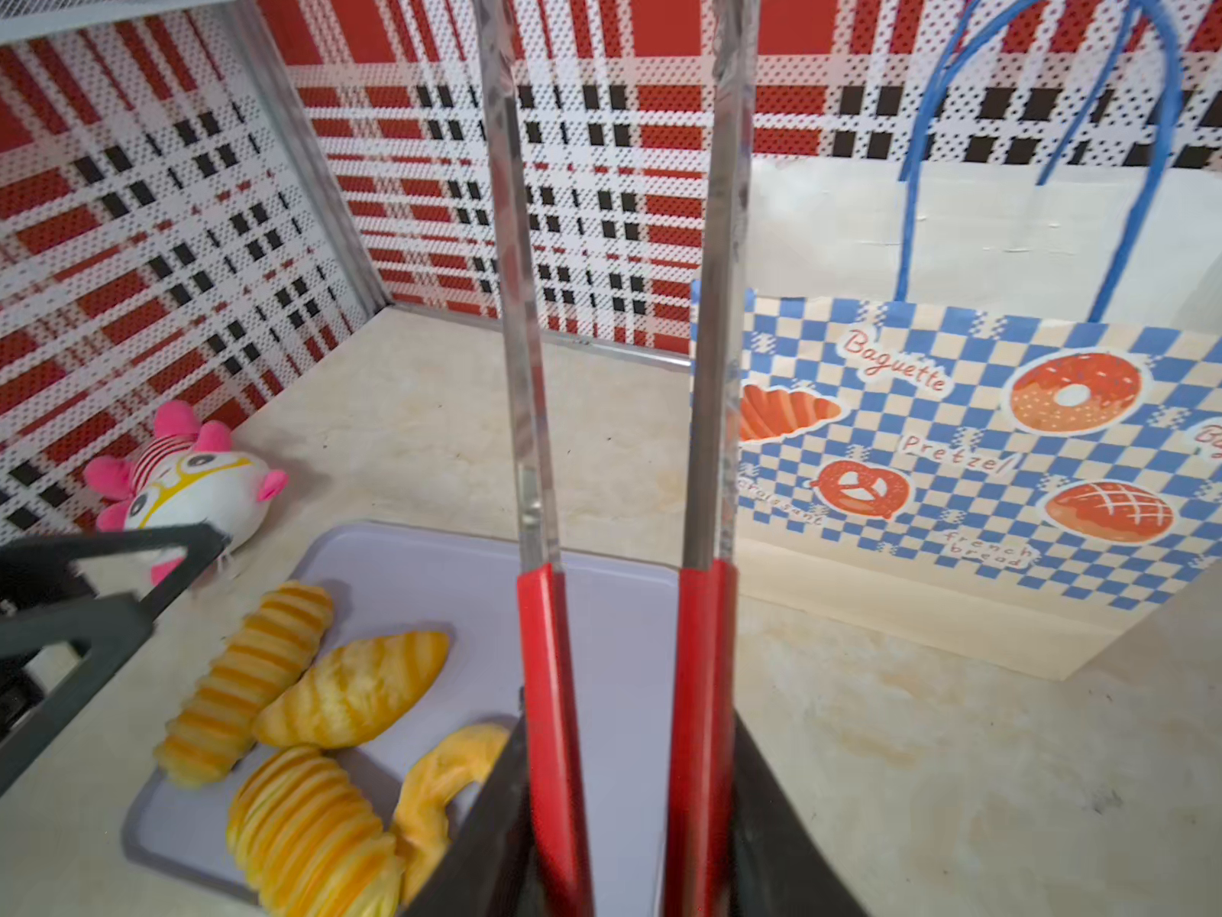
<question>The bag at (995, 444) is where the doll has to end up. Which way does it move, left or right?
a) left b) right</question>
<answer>b</answer>
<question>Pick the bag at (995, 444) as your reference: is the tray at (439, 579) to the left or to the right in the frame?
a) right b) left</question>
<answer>b</answer>
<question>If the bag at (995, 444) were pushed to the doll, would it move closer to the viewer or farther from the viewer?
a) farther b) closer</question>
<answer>a</answer>
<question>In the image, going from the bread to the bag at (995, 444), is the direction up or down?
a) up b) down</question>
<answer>a</answer>
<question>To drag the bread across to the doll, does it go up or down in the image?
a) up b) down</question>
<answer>a</answer>
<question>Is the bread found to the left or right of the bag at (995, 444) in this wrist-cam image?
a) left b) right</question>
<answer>a</answer>
